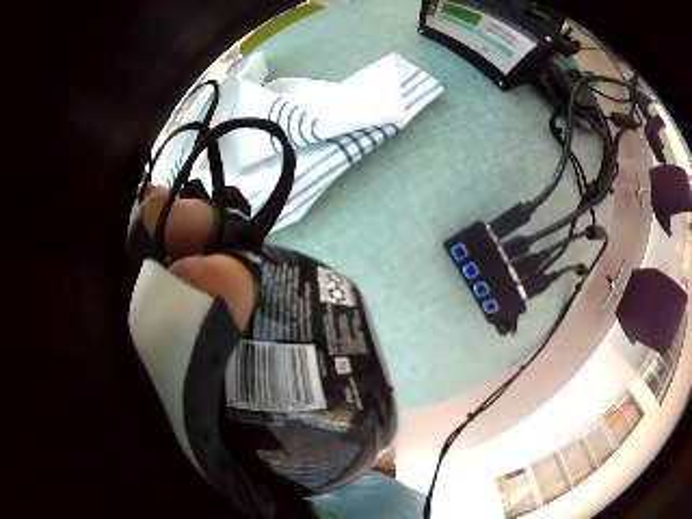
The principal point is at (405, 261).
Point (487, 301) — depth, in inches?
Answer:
5.4 in
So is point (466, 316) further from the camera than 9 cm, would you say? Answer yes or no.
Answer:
Yes
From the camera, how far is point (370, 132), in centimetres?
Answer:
11.3 cm
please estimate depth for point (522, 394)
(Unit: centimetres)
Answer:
22.2 cm
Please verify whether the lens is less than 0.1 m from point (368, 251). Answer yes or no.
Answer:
No
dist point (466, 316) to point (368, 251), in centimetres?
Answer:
12.2 cm
